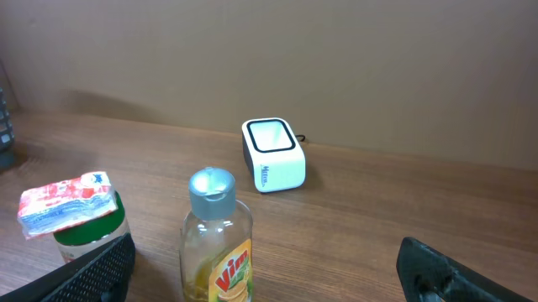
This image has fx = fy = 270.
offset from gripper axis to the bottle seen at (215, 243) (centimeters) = left 3.5; down 6.4
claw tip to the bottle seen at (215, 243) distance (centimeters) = 10.1
